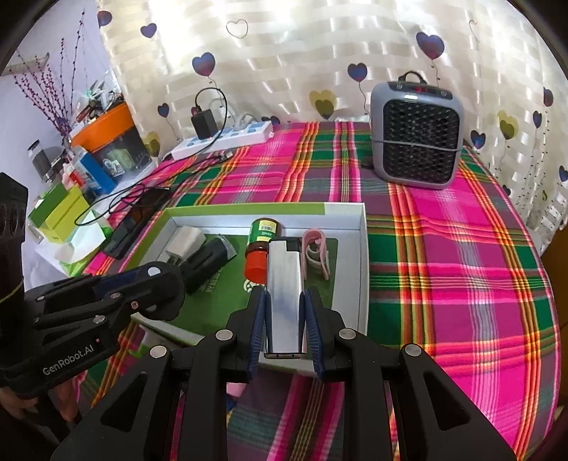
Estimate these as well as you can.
Give the 3D distance separating point [304, 207] and point [364, 198]. Answer in centimetres. Return JSON. Answer: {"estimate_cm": 8.9}
In this picture, how far from the camera is point [411, 360], in centimetres? Return JSON. Answer: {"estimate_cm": 5.8}
What distance is point [304, 207] from the camera at, in centimetres? Return JSON. Answer: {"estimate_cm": 20.6}
